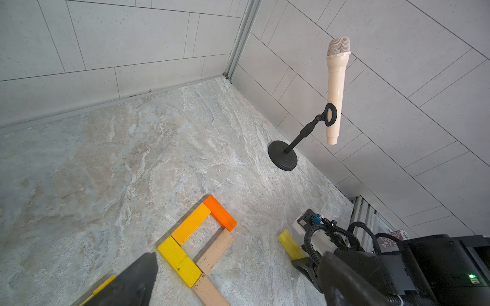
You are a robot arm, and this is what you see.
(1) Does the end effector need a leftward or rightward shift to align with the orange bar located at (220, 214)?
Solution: Left.
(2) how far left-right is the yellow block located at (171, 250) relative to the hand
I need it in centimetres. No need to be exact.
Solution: Left 12 centimetres.
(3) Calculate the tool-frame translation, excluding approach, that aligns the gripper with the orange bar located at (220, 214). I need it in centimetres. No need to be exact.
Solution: Left 4 centimetres / down 19 centimetres.
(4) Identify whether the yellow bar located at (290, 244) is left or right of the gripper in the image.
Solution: Right.
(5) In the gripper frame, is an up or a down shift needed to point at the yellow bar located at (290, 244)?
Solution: Down.
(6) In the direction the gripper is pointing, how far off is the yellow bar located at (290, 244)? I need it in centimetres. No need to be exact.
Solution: 23 centimetres.
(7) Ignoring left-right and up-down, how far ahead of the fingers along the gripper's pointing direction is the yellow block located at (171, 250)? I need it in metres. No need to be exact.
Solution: 0.15 metres.
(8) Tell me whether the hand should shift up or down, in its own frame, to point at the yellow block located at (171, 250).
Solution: Down.
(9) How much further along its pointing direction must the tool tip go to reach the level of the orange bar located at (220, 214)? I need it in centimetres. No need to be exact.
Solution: 23 centimetres.
